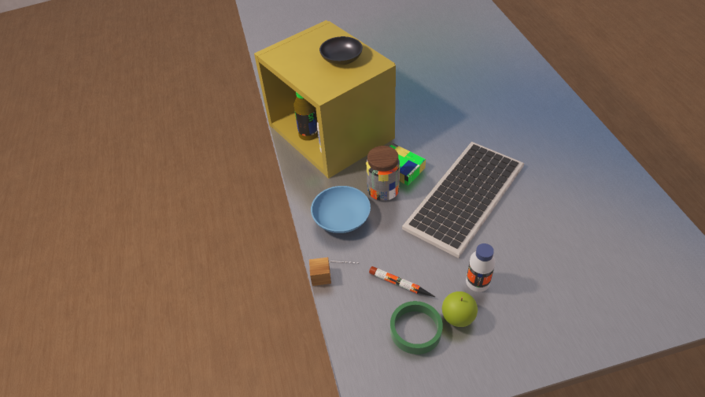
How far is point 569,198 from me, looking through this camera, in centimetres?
114.8cm
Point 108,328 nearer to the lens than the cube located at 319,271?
no
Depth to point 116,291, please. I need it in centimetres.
192.7cm
